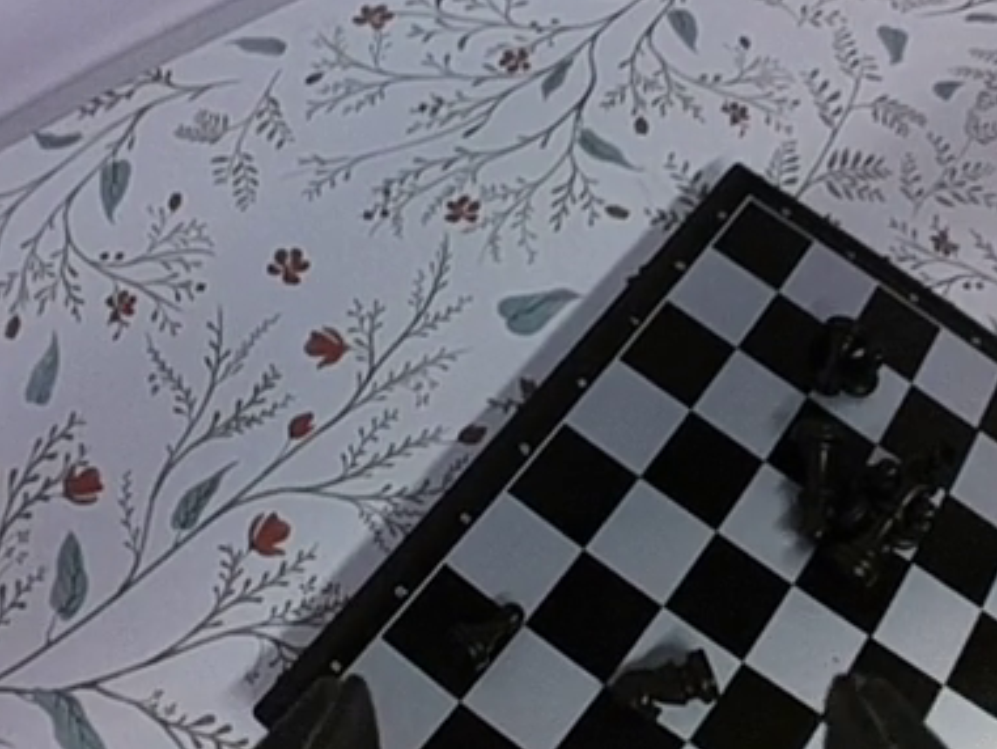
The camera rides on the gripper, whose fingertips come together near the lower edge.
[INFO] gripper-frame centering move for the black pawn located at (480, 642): left: 36 mm, down: 123 mm
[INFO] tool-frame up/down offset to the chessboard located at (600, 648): down: 131 mm
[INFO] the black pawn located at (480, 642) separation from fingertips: 174 mm
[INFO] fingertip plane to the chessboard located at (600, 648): 123 mm
